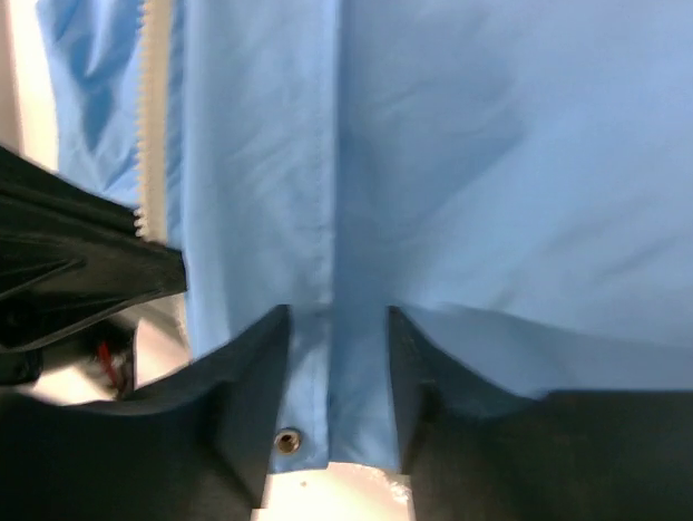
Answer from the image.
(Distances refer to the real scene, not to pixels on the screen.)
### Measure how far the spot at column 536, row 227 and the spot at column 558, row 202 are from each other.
~1.2 cm

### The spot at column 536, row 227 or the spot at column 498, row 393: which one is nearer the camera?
The spot at column 498, row 393

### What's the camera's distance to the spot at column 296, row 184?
~14.6 cm

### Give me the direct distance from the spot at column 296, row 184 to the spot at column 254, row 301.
~4.3 cm

